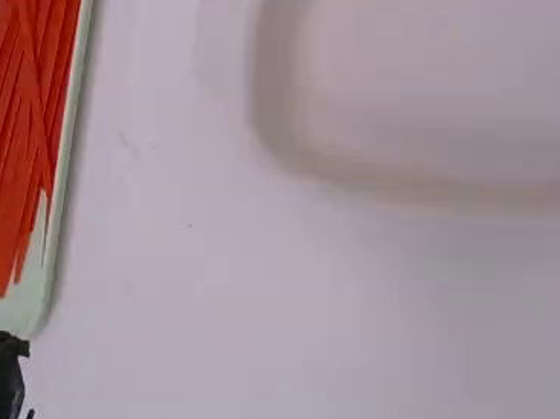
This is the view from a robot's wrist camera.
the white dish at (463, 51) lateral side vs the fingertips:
Right.
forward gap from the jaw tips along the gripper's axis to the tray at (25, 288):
20.7 centimeters.
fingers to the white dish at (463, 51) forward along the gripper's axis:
21.8 centimeters.
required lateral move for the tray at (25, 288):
Left.
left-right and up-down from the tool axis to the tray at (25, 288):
Left by 16.6 centimeters, down by 15.8 centimeters.
